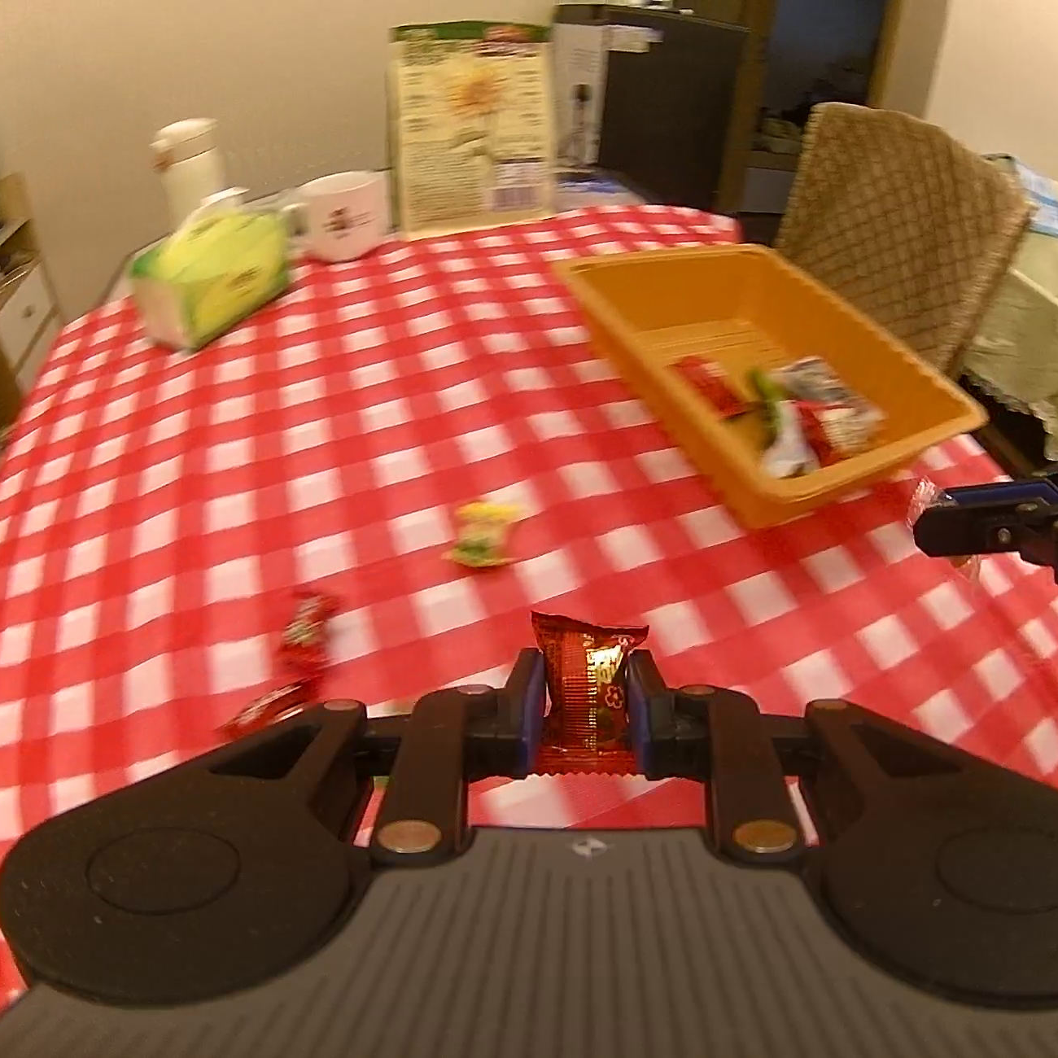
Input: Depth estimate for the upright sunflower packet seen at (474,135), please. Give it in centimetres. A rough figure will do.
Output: 59 centimetres
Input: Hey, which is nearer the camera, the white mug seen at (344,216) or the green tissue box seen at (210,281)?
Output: The green tissue box
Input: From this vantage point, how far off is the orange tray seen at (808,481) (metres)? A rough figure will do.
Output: 0.29 metres
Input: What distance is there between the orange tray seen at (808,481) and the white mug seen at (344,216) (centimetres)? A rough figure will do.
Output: 52 centimetres
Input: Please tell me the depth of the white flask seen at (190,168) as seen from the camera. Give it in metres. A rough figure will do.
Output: 0.45 metres
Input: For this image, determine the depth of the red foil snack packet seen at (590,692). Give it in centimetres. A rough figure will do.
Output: 14 centimetres
